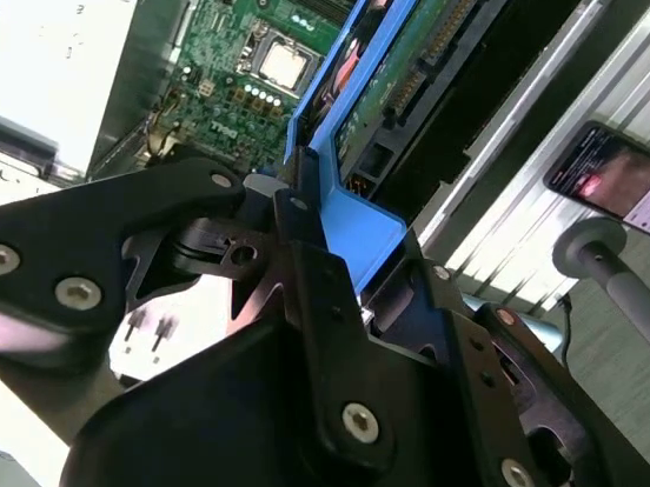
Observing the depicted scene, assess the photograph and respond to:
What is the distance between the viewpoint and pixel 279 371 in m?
0.08

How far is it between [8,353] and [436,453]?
6.6 centimetres

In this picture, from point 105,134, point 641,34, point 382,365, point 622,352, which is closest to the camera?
point 382,365

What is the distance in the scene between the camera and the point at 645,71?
1.445 ft

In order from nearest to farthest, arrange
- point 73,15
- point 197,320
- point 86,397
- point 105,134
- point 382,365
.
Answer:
point 86,397, point 382,365, point 73,15, point 105,134, point 197,320

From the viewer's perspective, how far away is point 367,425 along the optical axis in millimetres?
67

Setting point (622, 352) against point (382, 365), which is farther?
point (622, 352)

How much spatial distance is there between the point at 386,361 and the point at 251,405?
0.03 m

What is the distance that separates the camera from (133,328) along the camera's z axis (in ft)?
1.89

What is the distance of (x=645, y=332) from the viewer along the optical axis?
483 millimetres

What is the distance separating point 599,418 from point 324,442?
0.07 m

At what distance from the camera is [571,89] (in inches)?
10.96

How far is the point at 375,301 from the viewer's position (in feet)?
0.44

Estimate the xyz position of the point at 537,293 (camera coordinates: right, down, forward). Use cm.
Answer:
(26.2, 6.2, 58.3)

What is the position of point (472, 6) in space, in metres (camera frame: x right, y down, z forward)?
(0.037, -0.059, 0.114)

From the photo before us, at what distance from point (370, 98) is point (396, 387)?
93 mm

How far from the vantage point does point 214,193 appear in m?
0.10

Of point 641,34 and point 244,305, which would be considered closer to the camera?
point 244,305

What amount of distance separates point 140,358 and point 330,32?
48.9 cm

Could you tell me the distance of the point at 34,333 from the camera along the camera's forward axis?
0.06 metres

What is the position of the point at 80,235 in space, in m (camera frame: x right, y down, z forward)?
(-0.040, -0.001, 0.075)

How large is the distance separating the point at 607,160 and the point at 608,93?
0.07m
